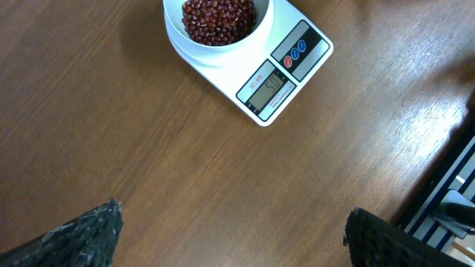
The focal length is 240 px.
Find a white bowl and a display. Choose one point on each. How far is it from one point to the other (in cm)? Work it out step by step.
White bowl: at (213, 55), depth ~ 31.0 cm
Display: at (272, 84), depth ~ 32.9 cm
Gap in the image plane ~ 8.6 cm
Depth gap = 32.9 - 31.0 = 1.9 cm
Straight-line distance = sqrt(gap in the image plane**2 + depth gap**2) = sqrt(8.6**2 + 1.9**2) = 8.8 cm
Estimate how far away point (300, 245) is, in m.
0.338
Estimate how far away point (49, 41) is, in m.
0.355
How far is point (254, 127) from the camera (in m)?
0.345
